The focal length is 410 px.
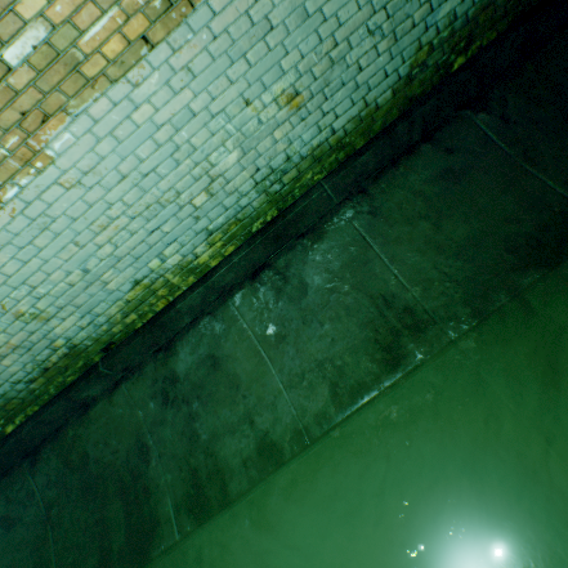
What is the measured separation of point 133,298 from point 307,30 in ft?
7.92

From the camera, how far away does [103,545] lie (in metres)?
3.59

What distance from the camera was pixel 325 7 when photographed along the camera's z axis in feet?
7.93

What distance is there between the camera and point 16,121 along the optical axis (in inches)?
87.1

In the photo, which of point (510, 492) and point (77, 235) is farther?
point (77, 235)

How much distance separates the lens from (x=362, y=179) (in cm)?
338

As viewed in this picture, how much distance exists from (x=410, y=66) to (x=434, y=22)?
1.04 ft

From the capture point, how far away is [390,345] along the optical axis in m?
3.04

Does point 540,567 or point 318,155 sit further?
point 318,155

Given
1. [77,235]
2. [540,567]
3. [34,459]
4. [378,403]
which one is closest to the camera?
[540,567]

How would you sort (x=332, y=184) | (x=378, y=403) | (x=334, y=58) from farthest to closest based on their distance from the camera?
(x=332, y=184) > (x=378, y=403) > (x=334, y=58)

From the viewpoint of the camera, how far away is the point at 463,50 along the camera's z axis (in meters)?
3.02

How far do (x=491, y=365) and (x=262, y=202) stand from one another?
2016 millimetres

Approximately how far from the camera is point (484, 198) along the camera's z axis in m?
3.08

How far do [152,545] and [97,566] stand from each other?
1.89 ft

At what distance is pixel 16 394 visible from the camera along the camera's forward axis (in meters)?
3.68

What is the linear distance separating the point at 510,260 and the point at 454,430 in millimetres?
1208

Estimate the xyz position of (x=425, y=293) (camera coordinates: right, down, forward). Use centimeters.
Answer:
(105, 5, 307)

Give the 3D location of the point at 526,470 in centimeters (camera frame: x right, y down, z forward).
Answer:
(139, 105, 246)

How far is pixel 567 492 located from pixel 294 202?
99.9 inches

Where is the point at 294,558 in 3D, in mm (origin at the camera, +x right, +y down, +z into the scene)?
(71, 1796, 2917)

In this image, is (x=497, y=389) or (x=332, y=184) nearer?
(x=497, y=389)

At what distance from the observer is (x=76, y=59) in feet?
6.93
